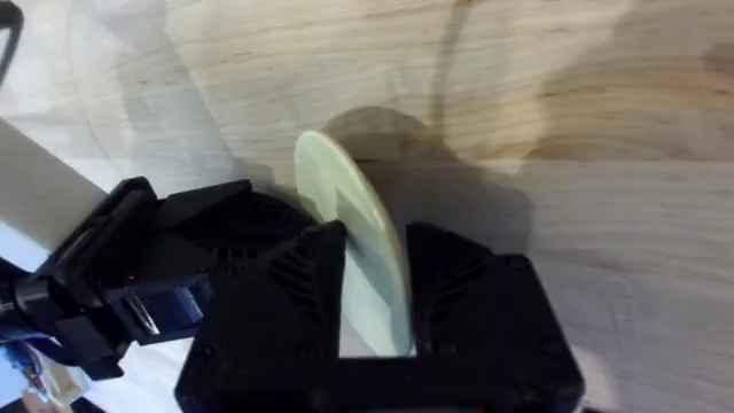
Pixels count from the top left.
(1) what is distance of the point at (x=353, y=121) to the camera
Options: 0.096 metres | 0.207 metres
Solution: 0.207 metres
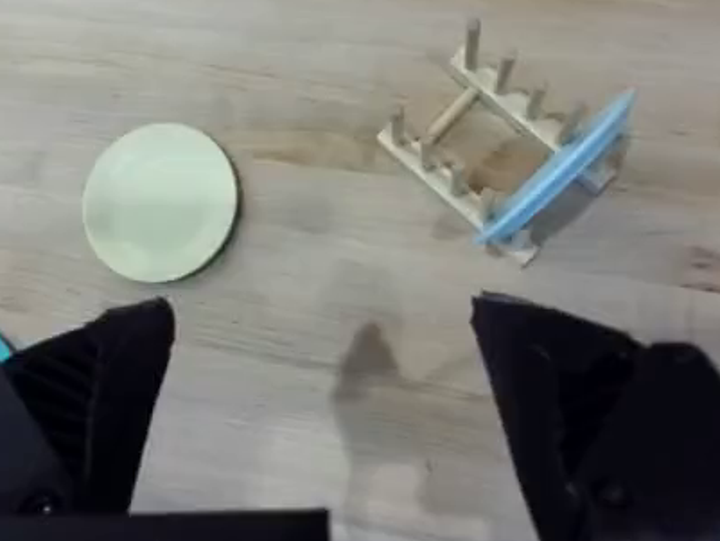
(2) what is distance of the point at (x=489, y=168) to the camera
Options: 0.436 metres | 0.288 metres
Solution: 0.436 metres
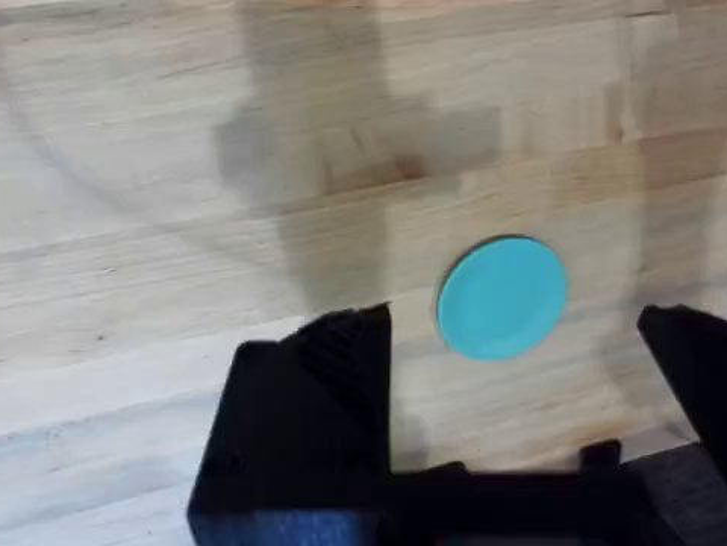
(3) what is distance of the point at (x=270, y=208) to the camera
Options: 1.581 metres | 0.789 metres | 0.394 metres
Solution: 0.394 metres
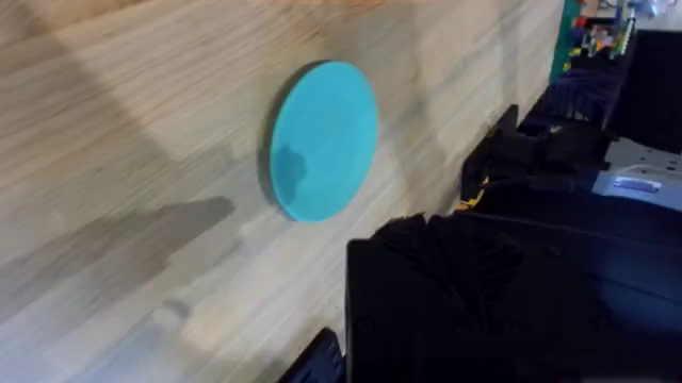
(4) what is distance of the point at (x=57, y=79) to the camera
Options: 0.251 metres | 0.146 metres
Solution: 0.146 metres
